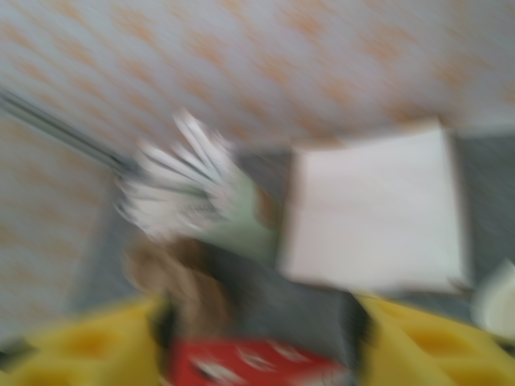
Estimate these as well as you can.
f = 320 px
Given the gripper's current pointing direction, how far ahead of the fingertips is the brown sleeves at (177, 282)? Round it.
28 cm
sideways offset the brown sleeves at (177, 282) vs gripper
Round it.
12 cm to the left
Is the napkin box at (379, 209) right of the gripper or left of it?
Right
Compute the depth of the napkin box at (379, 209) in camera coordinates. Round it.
40 cm
